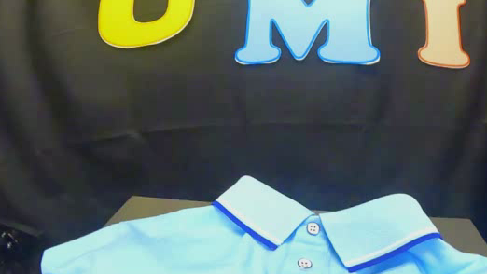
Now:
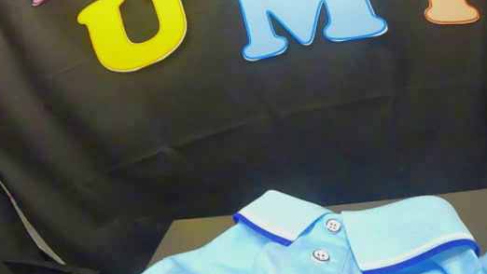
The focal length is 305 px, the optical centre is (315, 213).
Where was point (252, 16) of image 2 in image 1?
[255, 20]
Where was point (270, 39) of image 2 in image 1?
[265, 47]
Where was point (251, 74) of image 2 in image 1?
[236, 76]
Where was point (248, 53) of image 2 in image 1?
[240, 56]
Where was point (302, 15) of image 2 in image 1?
[303, 30]
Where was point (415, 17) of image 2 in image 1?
[408, 53]
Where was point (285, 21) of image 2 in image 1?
[284, 33]
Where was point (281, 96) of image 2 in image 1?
[258, 104]
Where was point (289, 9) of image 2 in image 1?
[292, 22]
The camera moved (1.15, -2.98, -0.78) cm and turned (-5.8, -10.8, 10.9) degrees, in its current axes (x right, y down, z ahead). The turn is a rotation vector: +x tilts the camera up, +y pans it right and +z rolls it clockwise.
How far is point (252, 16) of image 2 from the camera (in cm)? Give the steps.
Same point in image 1: (255, 20)
Lens distortion: too large to triangulate
Depth ~ 58.9 cm
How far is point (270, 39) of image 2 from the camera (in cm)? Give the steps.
Same point in image 1: (265, 47)
Lens distortion: too large to triangulate
Depth ~ 63.4 cm
